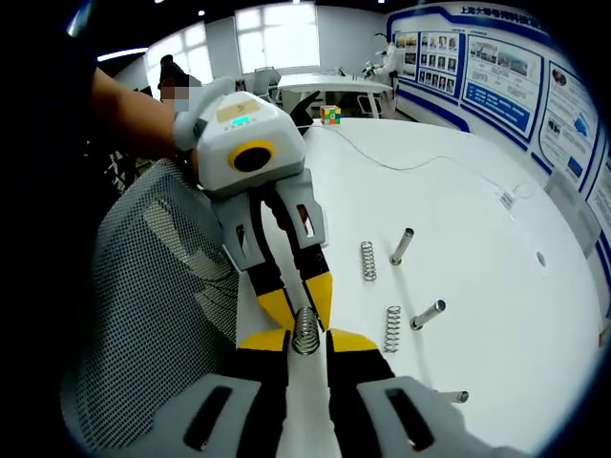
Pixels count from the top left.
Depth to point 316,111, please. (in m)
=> around 2.892 m
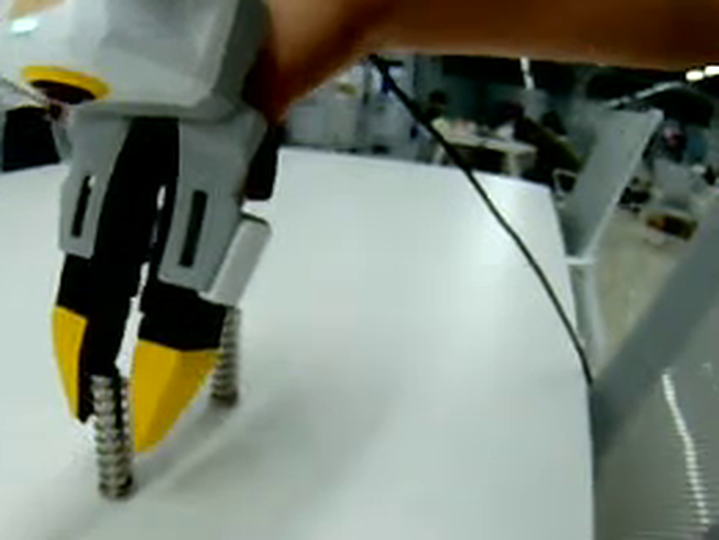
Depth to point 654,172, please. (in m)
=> around 4.775 m
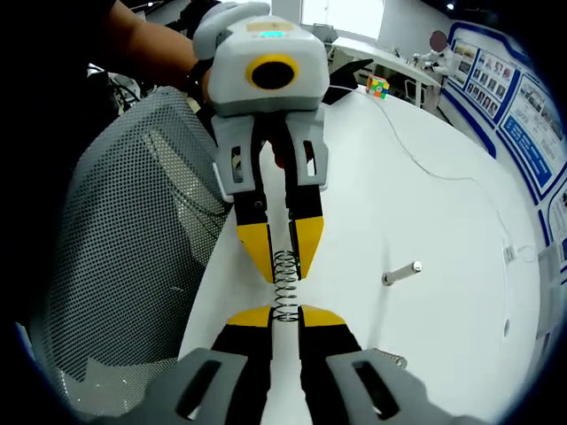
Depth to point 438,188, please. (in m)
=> around 0.263 m
